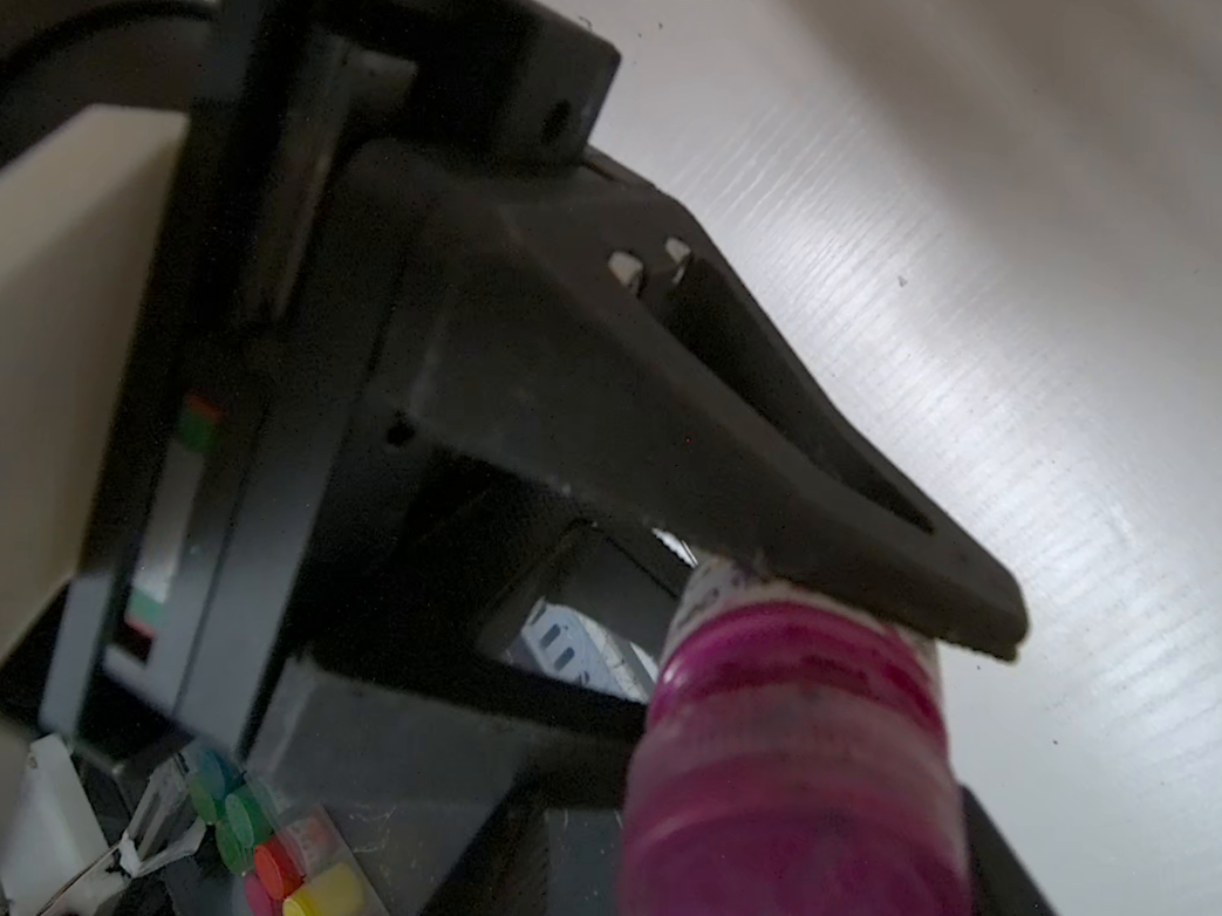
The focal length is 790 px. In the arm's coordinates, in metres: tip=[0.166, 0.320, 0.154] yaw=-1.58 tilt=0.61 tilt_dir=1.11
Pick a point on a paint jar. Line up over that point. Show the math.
Paint jar: at (797, 876)
Spot straight below the gripper: (1006, 492)
Error right in the image ≈ 0.017 m, after correcting for the viewing angle (in raw pixels, the point is left of the landing spot)
Error up in the image ≈ 0.014 m, after correcting for the viewing angle (in raw pixels, the point is below the landing spot)
Image right, in the arm's axes = (cos(yaw), sin(yaw)) = (cos(-1.58), sin(-1.58)) = (-0.009, -1.000)
Image up, in the arm's axes = (-sin(yaw), cos(yaw)) = (1.000, -0.009)
Move = error right × image right + error up × image up = 0.017 × (-0.009, -1.000) + 0.014 × (1.000, -0.009) = (0.014, -0.017) m
New position = tip + move = (0.166, 0.320) + (0.014, -0.017) = (0.180, 0.303) m
Length of the move = √(0.014² + (-0.017)²) = 0.022 m
Lined up before the move (within 0.02 m)? 0.022 ≥ 0.02, so no
